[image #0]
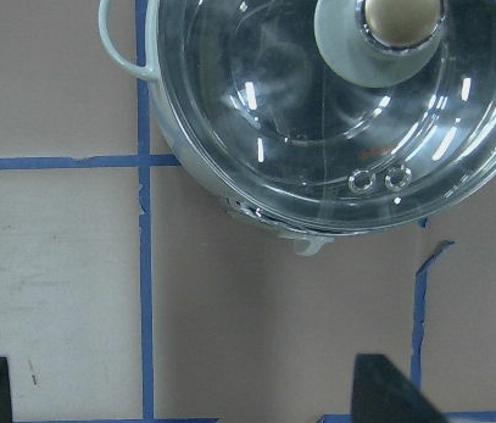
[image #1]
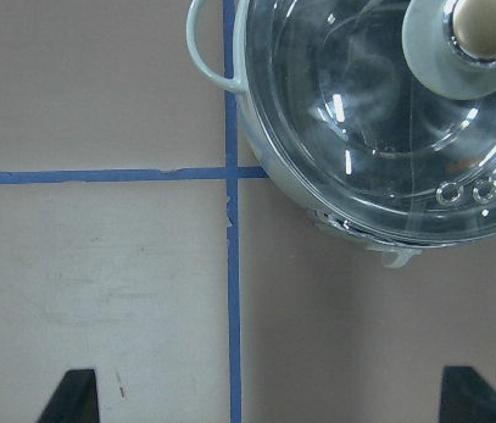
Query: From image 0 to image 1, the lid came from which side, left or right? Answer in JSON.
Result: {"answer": "left"}
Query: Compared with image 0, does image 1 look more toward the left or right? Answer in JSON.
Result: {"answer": "left"}
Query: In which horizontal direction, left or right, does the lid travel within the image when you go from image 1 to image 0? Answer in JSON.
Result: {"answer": "left"}
